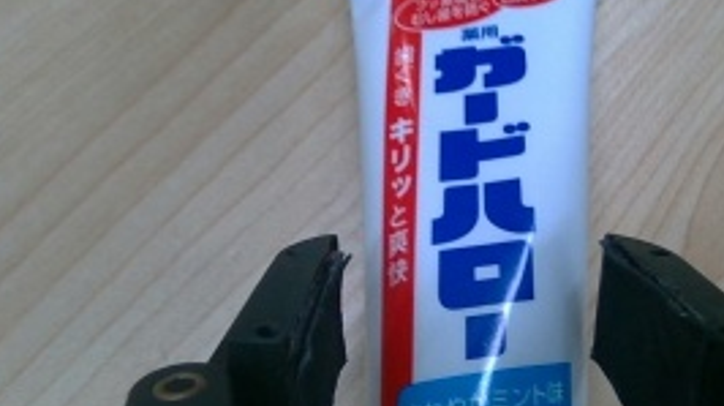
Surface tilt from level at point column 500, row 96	12°
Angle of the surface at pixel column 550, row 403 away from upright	65°
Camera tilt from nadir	16°
